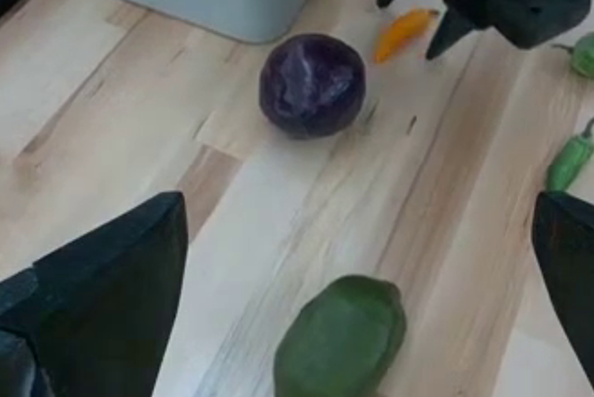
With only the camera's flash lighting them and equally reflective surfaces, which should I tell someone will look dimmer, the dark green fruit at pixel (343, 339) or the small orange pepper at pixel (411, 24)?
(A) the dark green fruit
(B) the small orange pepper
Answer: (B)
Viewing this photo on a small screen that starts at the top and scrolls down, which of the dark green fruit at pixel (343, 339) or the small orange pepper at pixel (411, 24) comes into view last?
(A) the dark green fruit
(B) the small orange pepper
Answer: (A)
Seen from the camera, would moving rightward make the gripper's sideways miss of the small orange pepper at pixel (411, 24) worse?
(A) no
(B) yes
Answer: (A)
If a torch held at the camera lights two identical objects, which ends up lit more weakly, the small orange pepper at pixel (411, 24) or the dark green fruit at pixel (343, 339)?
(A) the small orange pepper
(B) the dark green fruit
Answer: (A)
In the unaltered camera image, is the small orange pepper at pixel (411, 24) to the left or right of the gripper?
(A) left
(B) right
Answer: (B)
